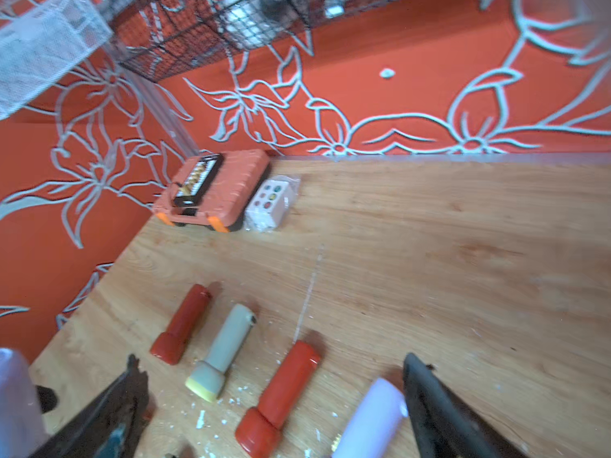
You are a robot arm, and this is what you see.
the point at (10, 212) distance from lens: 51.9cm
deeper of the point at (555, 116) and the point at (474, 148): the point at (474, 148)
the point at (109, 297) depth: 58.5cm
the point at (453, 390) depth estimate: 29.8cm
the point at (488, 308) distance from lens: 33.3cm
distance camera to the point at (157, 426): 37.2cm
